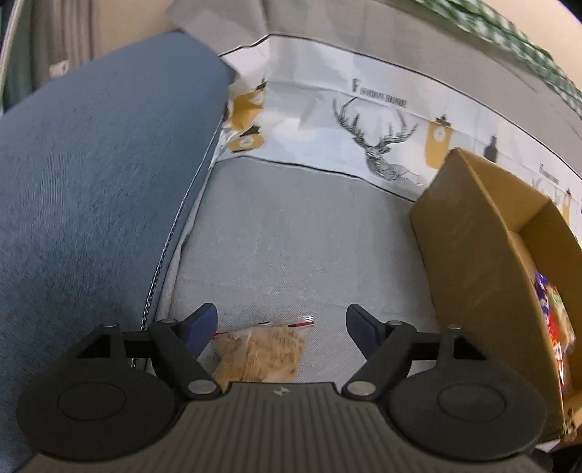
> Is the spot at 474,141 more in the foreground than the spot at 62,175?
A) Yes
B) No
B) No
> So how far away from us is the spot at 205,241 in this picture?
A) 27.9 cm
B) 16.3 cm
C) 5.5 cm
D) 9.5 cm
A) 27.9 cm
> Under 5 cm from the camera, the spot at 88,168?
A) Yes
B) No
B) No
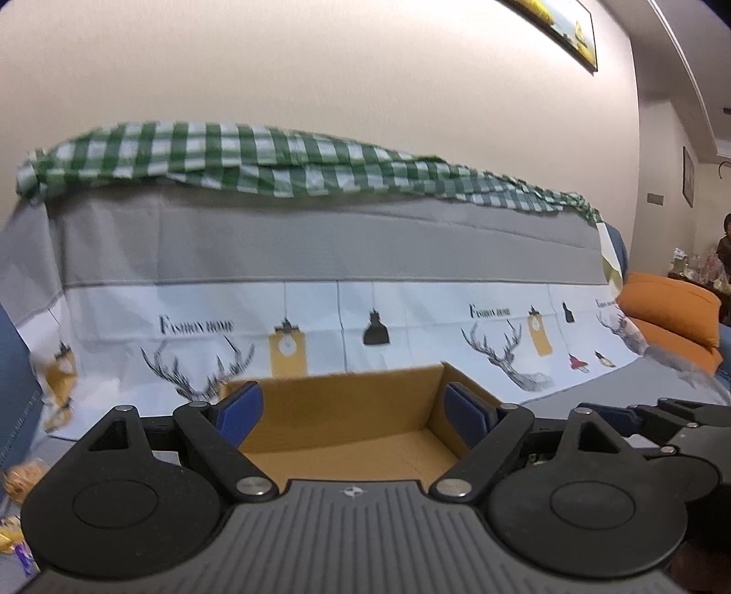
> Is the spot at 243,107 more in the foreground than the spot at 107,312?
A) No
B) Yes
A) No
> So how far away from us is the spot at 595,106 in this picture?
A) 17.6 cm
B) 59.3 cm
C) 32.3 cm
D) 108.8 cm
D) 108.8 cm
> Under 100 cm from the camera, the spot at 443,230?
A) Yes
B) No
A) Yes
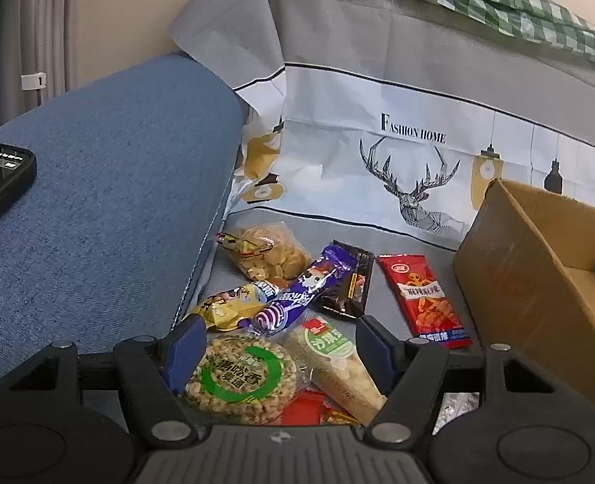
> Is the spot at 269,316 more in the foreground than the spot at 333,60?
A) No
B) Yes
B) Yes
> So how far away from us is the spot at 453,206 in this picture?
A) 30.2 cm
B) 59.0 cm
B) 59.0 cm
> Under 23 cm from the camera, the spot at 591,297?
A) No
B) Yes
A) No
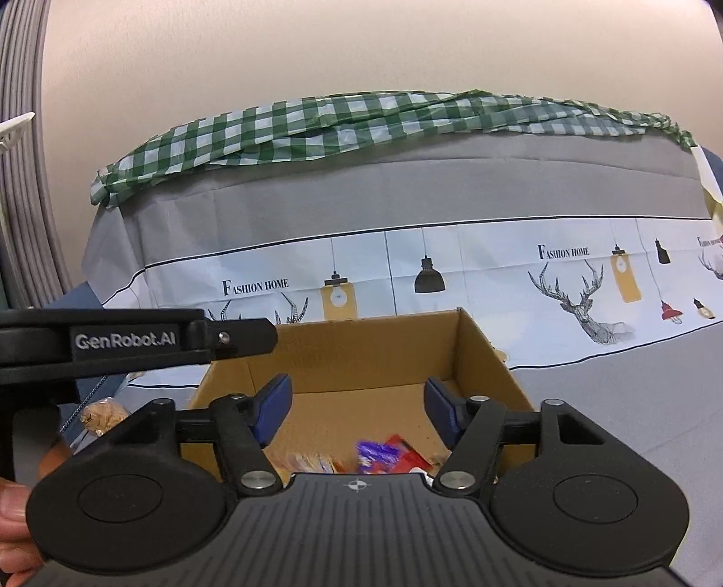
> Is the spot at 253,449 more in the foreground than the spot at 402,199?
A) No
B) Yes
B) Yes
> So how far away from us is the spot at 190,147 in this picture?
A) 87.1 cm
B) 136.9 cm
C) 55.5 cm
C) 55.5 cm
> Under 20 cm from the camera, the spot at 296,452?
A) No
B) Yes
A) No
